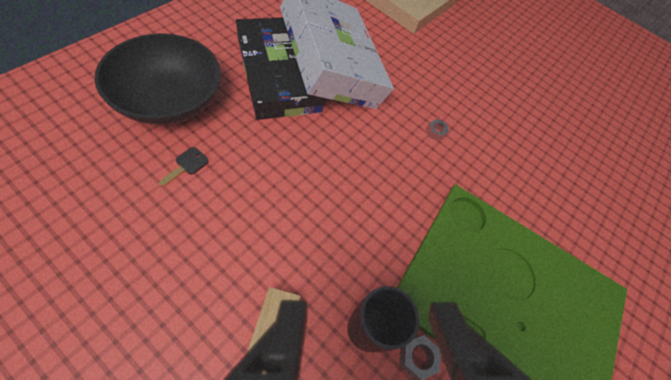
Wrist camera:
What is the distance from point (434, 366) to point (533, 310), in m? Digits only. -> 0.102
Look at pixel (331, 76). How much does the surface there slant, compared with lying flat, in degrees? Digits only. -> 89
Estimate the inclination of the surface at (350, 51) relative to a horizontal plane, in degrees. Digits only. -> 23
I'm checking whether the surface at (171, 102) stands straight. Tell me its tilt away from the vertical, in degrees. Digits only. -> 90
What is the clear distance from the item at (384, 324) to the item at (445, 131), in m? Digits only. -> 0.186
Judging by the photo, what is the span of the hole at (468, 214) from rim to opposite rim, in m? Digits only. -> 0.035
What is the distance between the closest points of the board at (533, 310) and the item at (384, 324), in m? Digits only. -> 0.006
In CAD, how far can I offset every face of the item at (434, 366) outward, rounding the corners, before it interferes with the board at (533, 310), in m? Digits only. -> 0.006
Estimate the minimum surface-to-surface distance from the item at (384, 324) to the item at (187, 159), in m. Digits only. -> 0.178
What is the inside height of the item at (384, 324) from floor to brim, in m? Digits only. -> 0.053
